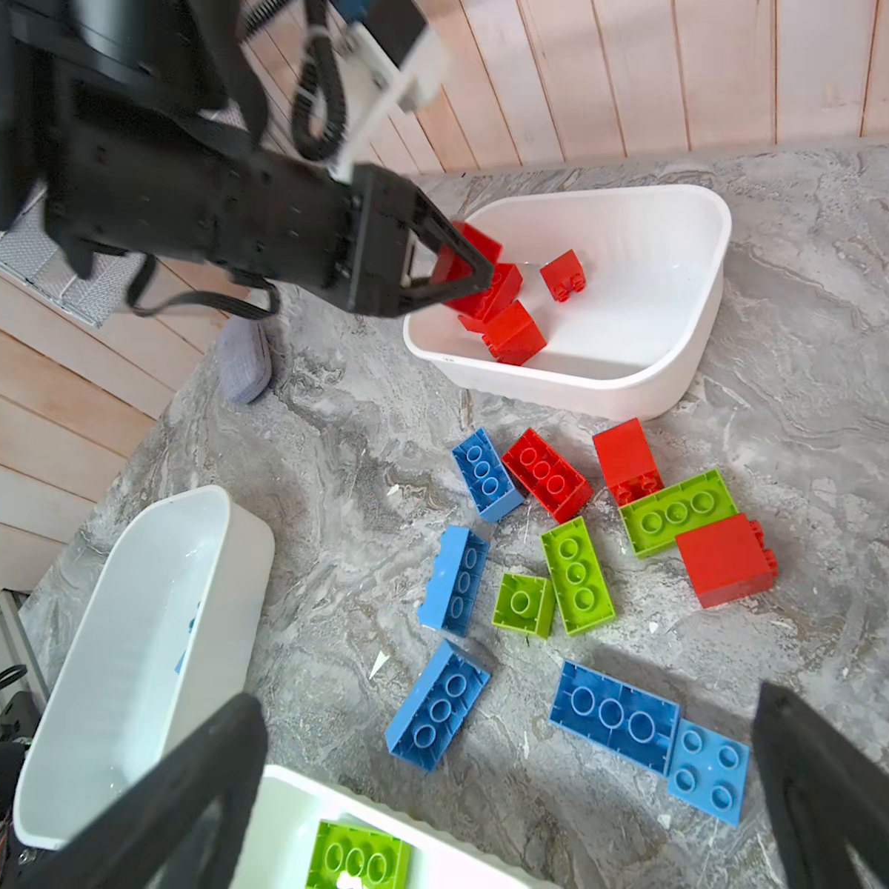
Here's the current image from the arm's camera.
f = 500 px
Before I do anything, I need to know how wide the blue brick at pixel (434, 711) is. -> about 1.5 in
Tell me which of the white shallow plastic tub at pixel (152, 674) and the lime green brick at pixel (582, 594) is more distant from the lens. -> the white shallow plastic tub
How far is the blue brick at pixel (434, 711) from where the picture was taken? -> about 12.0 in
